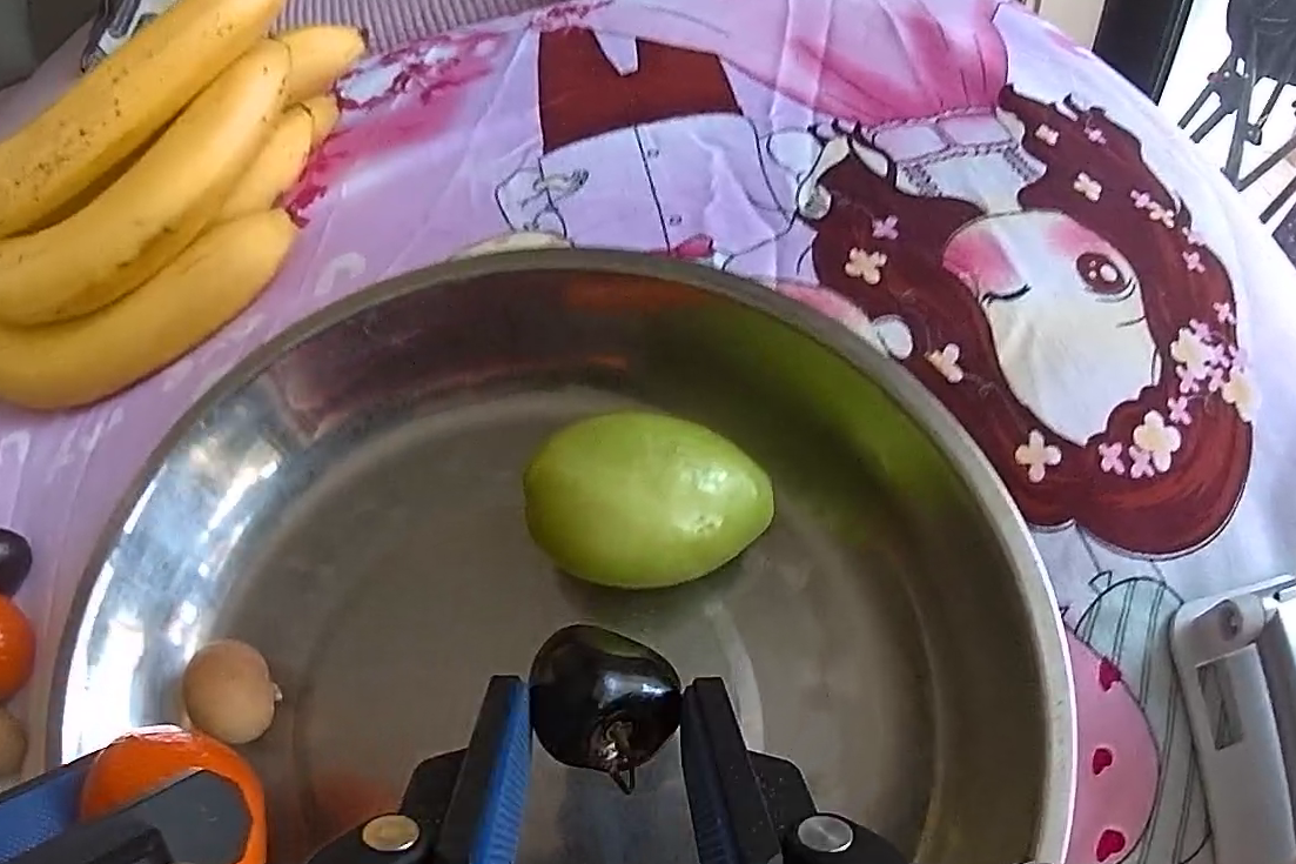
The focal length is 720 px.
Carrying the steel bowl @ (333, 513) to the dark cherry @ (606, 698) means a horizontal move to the right in the frame.
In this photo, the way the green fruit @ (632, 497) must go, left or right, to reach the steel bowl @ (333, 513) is left.
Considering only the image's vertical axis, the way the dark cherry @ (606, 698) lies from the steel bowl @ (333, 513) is down.
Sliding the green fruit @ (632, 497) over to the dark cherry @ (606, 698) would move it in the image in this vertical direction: down.
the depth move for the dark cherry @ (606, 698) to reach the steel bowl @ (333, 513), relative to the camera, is farther
